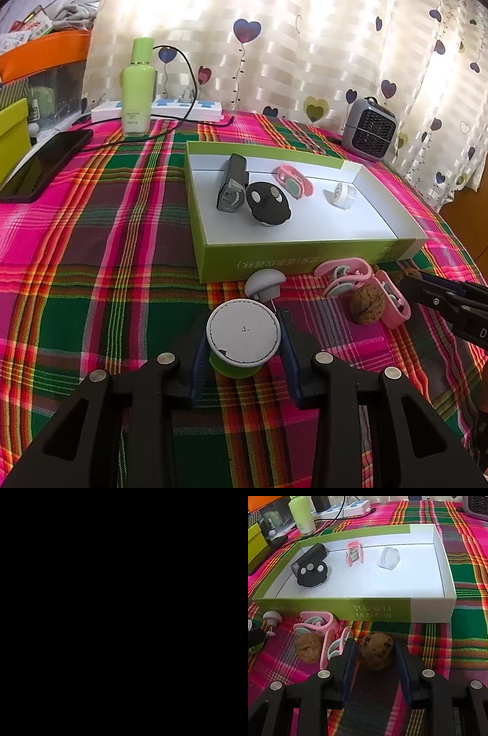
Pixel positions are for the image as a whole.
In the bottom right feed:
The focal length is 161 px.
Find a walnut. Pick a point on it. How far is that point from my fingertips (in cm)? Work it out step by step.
Where the fingertips would meet: pixel (375, 647), depth ≈ 12.9 cm
Walnut: pixel (376, 654), depth ≈ 10.6 cm
Ahead = object depth - fingertip depth = 10.6 - 12.9 = -2.3 cm
Right of the fingertips ≈ 0.0 cm
Down from the fingertips ≈ -0.1 cm
Straight-line distance = √(ahead² + right² + down²) = √((-2.3)² + 0.0² + (-0.1)²) = 2.3 cm
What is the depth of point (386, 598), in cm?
12.8
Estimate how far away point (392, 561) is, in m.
0.199
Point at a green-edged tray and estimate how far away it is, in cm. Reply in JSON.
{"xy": [333, 607], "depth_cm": 15.0}
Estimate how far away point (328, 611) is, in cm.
15.7
